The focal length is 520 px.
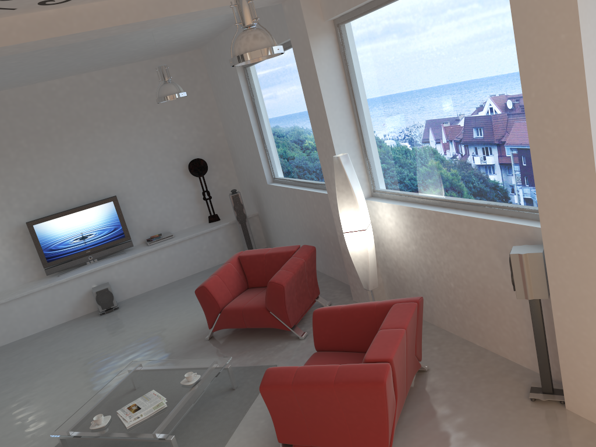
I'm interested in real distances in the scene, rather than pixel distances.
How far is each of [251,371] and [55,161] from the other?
16.8 feet

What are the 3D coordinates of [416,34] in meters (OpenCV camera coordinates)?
(0.93, -1.49, 4.06)

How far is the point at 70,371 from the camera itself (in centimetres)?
605

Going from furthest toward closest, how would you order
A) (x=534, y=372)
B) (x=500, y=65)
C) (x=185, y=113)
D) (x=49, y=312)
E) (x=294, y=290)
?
(x=185, y=113) > (x=49, y=312) > (x=294, y=290) > (x=534, y=372) > (x=500, y=65)

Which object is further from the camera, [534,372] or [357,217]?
[357,217]

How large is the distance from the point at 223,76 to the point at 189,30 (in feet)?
5.02

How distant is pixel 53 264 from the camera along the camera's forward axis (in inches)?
314

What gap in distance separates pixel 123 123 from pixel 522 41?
6895mm

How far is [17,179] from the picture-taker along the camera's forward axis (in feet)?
25.8

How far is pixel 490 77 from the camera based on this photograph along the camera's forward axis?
3.54 metres

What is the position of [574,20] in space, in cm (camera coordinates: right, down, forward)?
(136, -100, 253)

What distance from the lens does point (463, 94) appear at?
382 cm

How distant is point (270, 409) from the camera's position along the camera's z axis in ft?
11.7

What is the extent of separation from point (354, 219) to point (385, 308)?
3.69ft

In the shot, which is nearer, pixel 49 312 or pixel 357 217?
pixel 357 217

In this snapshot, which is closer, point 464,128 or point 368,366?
point 368,366

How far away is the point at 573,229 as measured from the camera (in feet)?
9.65

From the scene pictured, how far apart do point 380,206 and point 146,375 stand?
2.76m

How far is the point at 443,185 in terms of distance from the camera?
14.3 feet

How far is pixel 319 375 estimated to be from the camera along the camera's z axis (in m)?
3.32

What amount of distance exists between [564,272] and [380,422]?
4.74ft

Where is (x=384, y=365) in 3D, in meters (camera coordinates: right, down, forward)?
(0.53, 0.87, 3.17)

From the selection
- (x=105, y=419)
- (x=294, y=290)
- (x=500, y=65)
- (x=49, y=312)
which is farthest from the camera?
(x=49, y=312)
